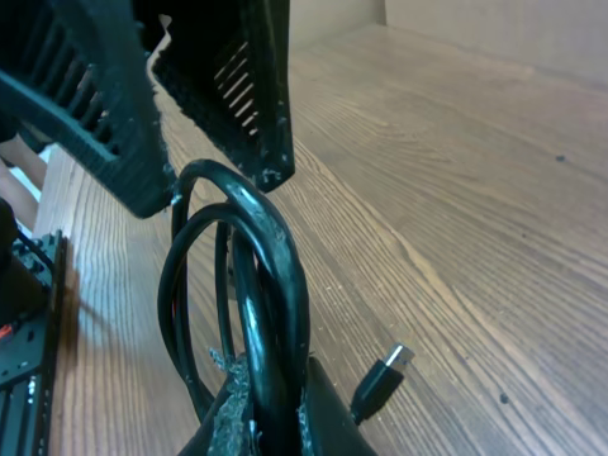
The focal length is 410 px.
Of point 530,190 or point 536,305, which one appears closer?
point 536,305

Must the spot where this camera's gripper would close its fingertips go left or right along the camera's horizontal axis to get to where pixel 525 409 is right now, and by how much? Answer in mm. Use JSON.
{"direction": "right", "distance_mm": 151}

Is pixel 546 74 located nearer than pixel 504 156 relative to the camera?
No

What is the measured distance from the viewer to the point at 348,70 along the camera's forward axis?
2.646ft

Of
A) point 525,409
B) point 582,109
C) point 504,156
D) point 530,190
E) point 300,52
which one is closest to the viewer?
point 525,409

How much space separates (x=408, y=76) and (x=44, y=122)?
70.9 centimetres

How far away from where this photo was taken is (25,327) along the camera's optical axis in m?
0.408

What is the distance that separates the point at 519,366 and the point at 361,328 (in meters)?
0.120

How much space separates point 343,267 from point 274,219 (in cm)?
32.5

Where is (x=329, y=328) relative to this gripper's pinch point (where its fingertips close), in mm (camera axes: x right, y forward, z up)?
(26, 266, -54)

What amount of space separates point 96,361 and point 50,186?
456 millimetres

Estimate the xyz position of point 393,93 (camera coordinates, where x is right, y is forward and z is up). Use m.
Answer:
(0.148, 0.687, 0.225)

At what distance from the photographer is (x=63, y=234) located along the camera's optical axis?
0.575 metres

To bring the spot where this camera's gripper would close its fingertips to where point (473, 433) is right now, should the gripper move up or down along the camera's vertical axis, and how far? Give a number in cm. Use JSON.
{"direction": "down", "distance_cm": 10.1}

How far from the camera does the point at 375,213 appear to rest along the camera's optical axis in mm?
464

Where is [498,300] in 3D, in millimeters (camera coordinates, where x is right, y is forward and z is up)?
(161, 345, -60)

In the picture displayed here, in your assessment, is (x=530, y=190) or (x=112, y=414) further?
(x=530, y=190)

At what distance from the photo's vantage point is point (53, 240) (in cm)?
54.1

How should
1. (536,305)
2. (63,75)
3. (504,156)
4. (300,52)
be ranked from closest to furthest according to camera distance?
(63,75), (536,305), (504,156), (300,52)

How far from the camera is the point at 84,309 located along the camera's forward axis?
1.471 ft

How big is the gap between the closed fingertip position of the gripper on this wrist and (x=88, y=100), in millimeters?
84

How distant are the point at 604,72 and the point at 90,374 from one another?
714 millimetres

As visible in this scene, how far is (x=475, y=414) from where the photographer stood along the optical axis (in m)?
0.282

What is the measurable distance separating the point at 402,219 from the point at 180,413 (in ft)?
0.935

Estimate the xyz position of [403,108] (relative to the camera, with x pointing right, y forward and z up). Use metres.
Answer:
(0.152, 0.636, 0.184)

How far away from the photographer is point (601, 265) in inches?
13.74

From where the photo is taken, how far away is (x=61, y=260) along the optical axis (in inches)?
19.79
